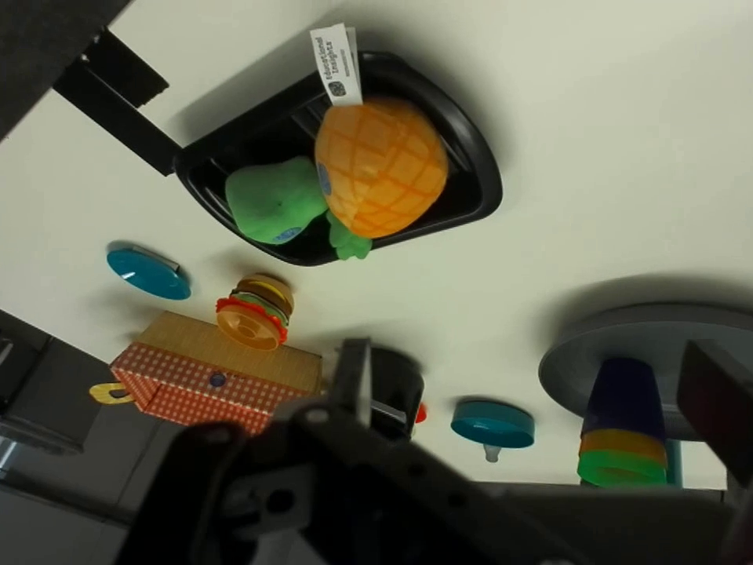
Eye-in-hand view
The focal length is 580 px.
Query: The large orange pineapple plush @ column 378, row 150 width (cm)?
Result: about 7.6 cm
Query: Of the green plush @ column 277, row 202 and the large orange pineapple plush @ column 378, row 150, which has the smaller depth?
Result: the large orange pineapple plush
Query: If you measured straight from the large orange pineapple plush @ column 378, row 150 to the green plush @ column 277, row 202 with a ruler, what would you get (cm)?
Result: about 12.7 cm
